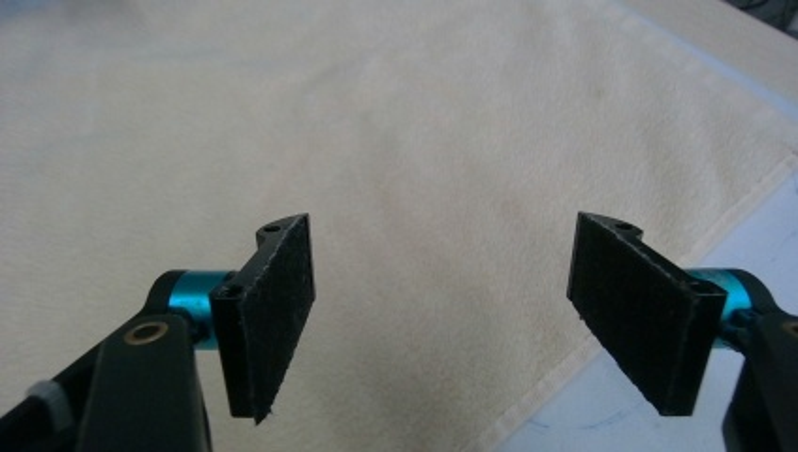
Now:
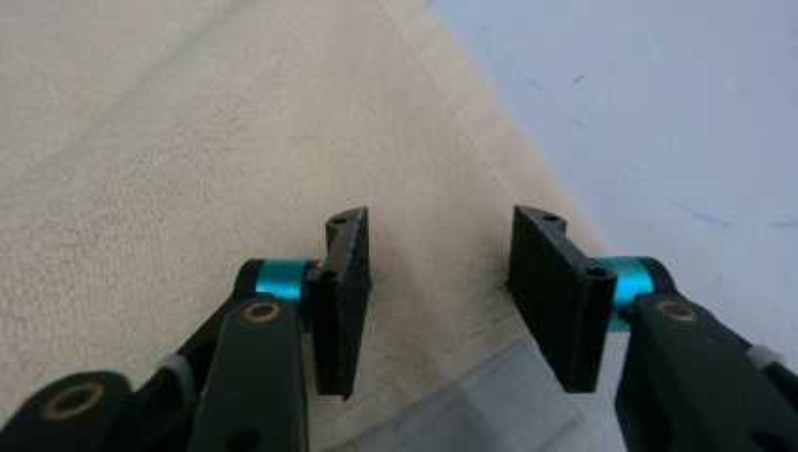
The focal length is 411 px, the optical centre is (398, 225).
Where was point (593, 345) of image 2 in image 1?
on the gripper
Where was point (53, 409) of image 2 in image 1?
on the gripper
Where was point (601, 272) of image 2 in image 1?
on the gripper
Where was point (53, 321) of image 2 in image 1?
out of view
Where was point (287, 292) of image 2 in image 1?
on the gripper
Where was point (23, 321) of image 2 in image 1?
out of view
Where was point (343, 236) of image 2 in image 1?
on the gripper
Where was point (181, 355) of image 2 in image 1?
on the gripper
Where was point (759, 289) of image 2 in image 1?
out of view
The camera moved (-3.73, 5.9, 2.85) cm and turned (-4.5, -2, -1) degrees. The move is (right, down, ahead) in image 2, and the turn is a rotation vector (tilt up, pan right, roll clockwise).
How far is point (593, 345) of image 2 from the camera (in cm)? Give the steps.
In image 1: it moves with the camera, so can't triangulate
Estimated depth ≈ 6.8 cm
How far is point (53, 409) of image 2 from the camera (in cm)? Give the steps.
In image 1: it moves with the camera, so can't triangulate
Estimated depth ≈ 5.0 cm
